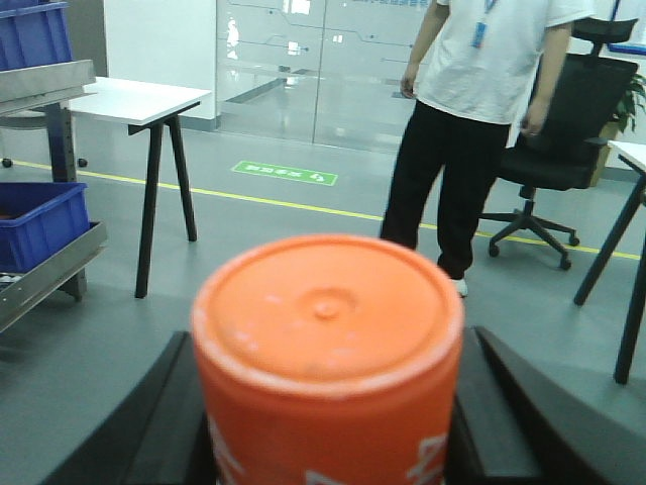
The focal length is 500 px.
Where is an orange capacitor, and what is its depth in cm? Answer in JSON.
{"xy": [328, 344], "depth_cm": 7.5}
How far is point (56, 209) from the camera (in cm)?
153.5
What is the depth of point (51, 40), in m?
1.310
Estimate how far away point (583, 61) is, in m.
2.424
